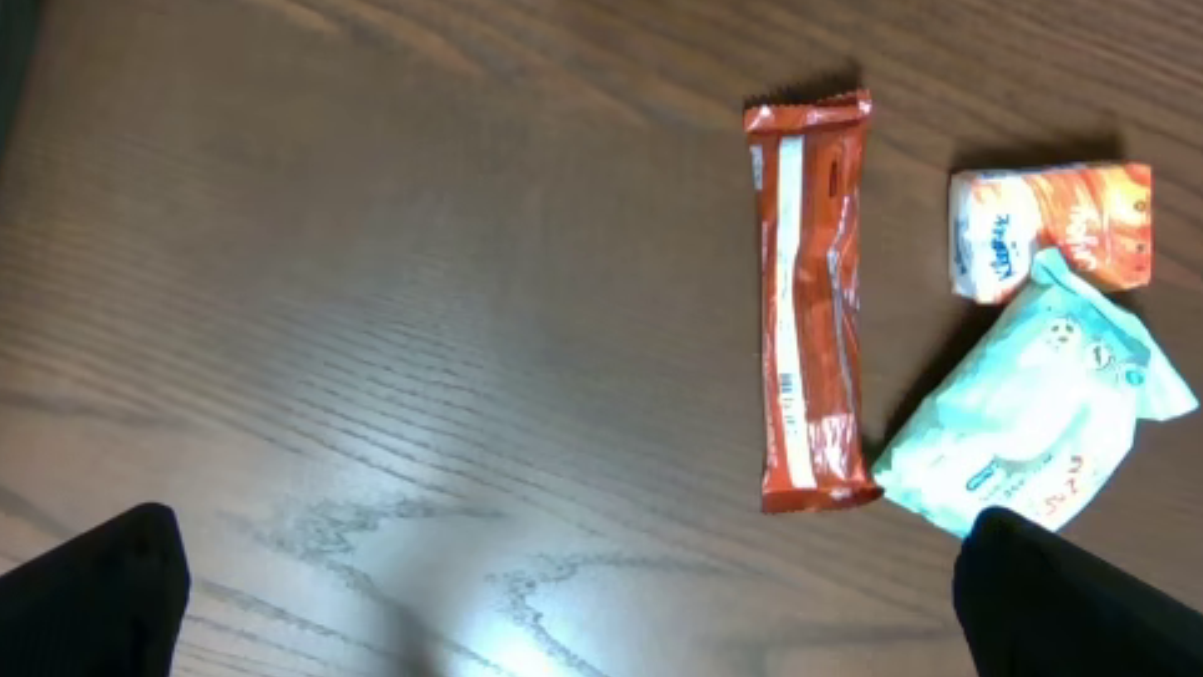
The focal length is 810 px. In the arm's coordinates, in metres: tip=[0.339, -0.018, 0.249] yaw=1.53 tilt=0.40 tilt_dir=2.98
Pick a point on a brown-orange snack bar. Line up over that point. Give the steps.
Brown-orange snack bar: at (808, 138)
Spot straight below the gripper: (534, 305)
Error right in the image ≈ 0.113 m
Error up in the image ≈ 0.074 m
Image right, in the arm's axes = (cos(yaw), sin(yaw)) = (cos(1.53), sin(1.53)) = (0.041, 0.999)
Image up, in the arm's axes = (-sin(yaw), cos(yaw)) = (-0.999, 0.041)
Move = error right * image right + error up * image up = 0.113 * (0.041, 0.999) + 0.074 * (-0.999, 0.041) = (-0.069, 0.116) m
New position = tip + move = (0.339, -0.018) + (-0.069, 0.116) = (0.270, 0.098) m
Length of the move = sqrt((-0.069)^2 + 0.116^2) = 0.135 m
Already lined up (within 0.02 m)? 0.135 >= 0.02, so no
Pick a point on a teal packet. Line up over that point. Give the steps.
Teal packet: at (1014, 441)
Spot straight below the gripper: (534, 305)
Error right in the image ≈ 0.195 m
Error up in the image ≈ -0.049 m
Image right, in the arm's axes = (cos(yaw), sin(yaw)) = (cos(1.53), sin(1.53)) = (0.041, 0.999)
Image up, in the arm's axes = (-sin(yaw), cos(yaw)) = (-0.999, 0.041)
Move = error right * image right + error up * image up = 0.195 * (0.041, 0.999) + (-0.049) * (-0.999, 0.041) = (0.057, 0.193) m
New position = tip + move = (0.339, -0.018) + (0.057, 0.193) = (0.396, 0.175) m
Length of the move = sqrt(0.057^2 + 0.193^2) = 0.201 m
Already lined up (within 0.02 m)? 0.201 >= 0.02, so no
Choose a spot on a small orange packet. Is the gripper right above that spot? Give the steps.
Small orange packet: at (1074, 210)
Spot straight below the gripper: (534, 305)
Error right in the image ≈ 0.218 m
Error up in the image ≈ 0.045 m
Image right, in the arm's axes = (cos(yaw), sin(yaw)) = (cos(1.53), sin(1.53)) = (0.041, 0.999)
Image up, in the arm's axes = (-sin(yaw), cos(yaw)) = (-0.999, 0.041)
Move = error right * image right + error up * image up = 0.218 * (0.041, 0.999) + 0.045 * (-0.999, 0.041) = (-0.036, 0.220) m
New position = tip + move = (0.339, -0.018) + (-0.036, 0.220) = (0.303, 0.202) m
Length of the move = sqrt((-0.036)^2 + 0.220^2) = 0.223 m
Lined up (within 0.02 m)? 0.223 >= 0.02, so no
